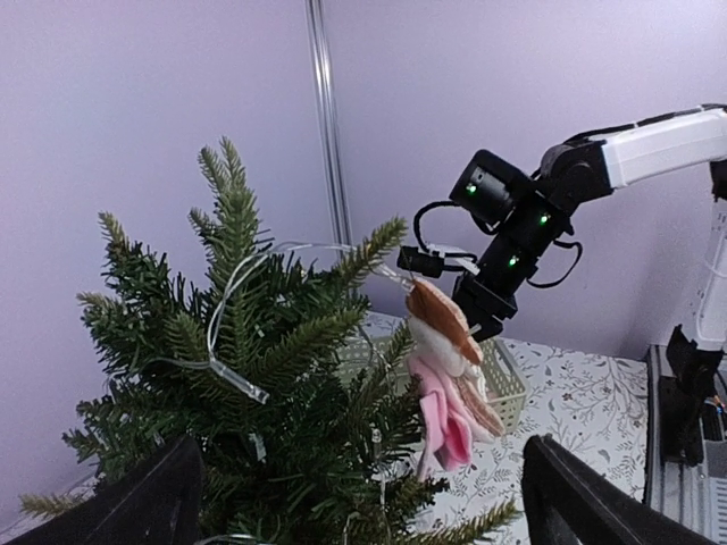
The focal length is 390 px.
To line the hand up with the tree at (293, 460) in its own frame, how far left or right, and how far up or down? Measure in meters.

0.035 left, 0.079 down

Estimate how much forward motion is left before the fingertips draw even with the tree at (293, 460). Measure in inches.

2.3

